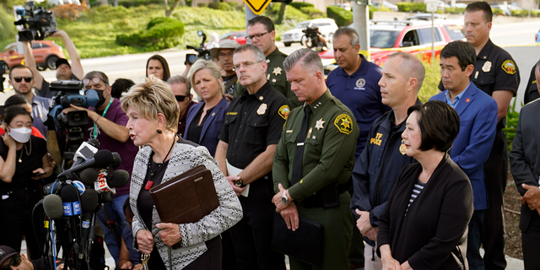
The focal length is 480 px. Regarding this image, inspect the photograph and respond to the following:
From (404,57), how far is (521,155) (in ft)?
3.72

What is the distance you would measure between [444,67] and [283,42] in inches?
1018

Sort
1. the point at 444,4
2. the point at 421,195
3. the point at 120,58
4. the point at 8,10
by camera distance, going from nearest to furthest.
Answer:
the point at 421,195 < the point at 8,10 < the point at 120,58 < the point at 444,4

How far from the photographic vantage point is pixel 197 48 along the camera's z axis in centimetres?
739

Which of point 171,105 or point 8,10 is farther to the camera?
point 8,10

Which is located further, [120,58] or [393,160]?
[120,58]

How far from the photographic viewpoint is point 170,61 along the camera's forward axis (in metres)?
24.0

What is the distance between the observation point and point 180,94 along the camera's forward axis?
5211 millimetres

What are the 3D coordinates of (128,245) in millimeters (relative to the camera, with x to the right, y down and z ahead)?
(-996, 776, 3395)

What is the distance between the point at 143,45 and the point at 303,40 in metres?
11.0

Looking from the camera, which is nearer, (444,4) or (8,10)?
(8,10)

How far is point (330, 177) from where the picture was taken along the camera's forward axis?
11.6 ft

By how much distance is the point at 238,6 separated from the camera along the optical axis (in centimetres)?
4397

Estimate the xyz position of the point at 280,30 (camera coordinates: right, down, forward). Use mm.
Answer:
(818, -8083, 37375)

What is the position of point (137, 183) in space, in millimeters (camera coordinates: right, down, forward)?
(-793, 291, 2895)

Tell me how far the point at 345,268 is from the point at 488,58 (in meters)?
2.27

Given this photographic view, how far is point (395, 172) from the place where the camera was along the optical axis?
10.2 ft

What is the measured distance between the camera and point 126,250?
4.17m

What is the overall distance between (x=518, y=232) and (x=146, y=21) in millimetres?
34591

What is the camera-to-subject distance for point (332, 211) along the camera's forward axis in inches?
144

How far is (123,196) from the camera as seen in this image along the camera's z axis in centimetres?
470

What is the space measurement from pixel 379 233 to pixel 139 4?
41420mm

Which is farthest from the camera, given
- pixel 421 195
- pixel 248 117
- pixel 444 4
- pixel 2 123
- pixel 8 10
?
pixel 444 4
